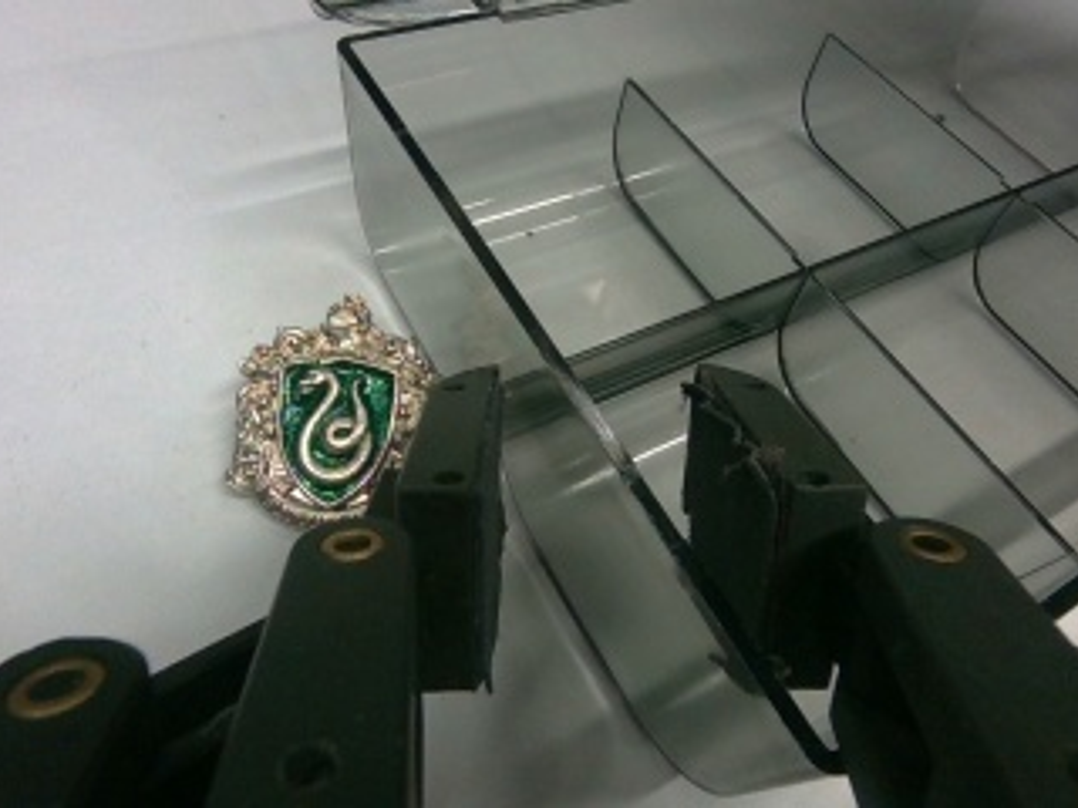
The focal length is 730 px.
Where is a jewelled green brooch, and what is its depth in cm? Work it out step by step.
Position in the image: (338, 378)
Edges: (259, 497), (380, 331)
Apparent size = sqrt((380 - 259)^2 + (497 - 331)^2) = 205 px
Physical size ≈ 3.3 cm
Distance = focal length * physical size / apparent size = 730 * 3.3 / 205 = 11.8 cm
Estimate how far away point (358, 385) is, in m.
0.120
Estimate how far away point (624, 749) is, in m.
0.107
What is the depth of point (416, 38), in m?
0.121
